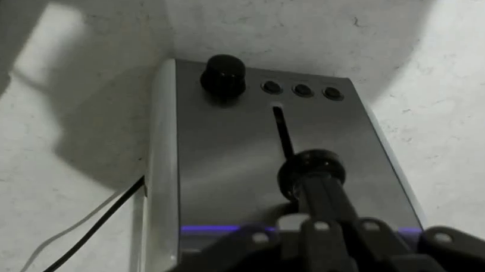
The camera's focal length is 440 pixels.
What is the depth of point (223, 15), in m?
0.304
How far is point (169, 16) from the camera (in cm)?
30.1
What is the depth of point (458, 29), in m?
0.335
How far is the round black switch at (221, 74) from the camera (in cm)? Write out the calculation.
True span: about 2.6 cm
Edge pixels: (206, 68), (245, 85)
Span in the image = sqrt((245 - 206)^2 + (85 - 68)^2) = 43 px
Distance = focal length * true span / span in the image = 440 * 2.6 / 43 = 26.6 cm
